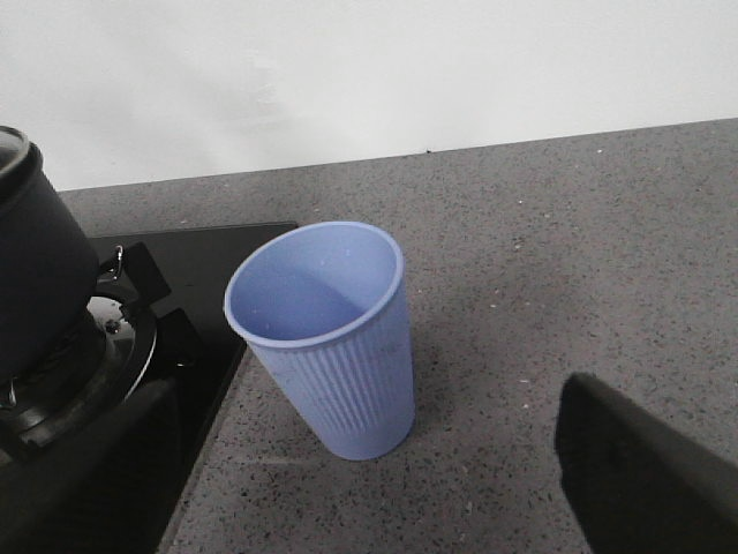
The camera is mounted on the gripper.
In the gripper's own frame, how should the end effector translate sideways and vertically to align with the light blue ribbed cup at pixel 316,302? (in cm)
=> left by 2.8, then down by 5.3
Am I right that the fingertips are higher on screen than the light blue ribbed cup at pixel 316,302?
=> no
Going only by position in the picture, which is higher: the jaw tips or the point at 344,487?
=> the jaw tips
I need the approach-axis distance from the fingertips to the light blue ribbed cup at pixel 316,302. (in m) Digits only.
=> 0.175
